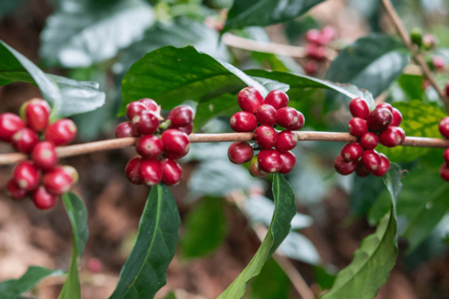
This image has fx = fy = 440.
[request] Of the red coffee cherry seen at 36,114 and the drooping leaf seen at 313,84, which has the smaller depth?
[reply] the red coffee cherry
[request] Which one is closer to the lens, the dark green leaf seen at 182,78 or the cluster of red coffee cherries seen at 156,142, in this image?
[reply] the cluster of red coffee cherries
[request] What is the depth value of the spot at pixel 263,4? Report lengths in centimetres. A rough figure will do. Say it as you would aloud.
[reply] thirty centimetres
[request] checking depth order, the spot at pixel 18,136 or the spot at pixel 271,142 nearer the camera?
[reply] the spot at pixel 18,136
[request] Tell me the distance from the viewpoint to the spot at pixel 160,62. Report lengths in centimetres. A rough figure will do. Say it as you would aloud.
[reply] twenty-three centimetres
